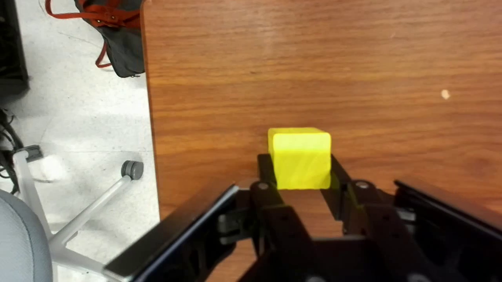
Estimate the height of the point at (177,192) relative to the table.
It's 0 mm up.
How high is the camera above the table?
It's 195 mm up.
